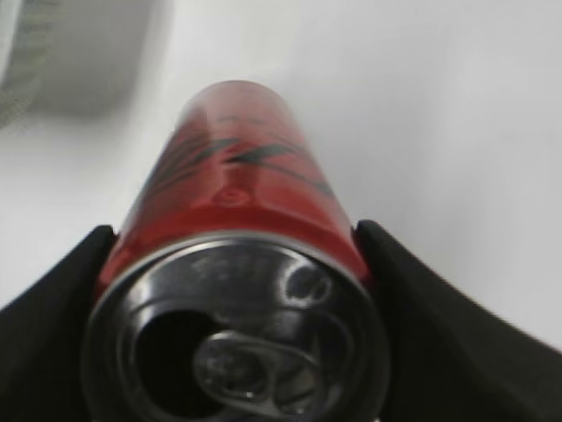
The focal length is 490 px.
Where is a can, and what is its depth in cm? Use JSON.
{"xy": [235, 315], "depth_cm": 8.4}
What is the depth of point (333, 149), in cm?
32.4
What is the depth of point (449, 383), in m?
0.069
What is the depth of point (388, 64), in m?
0.313
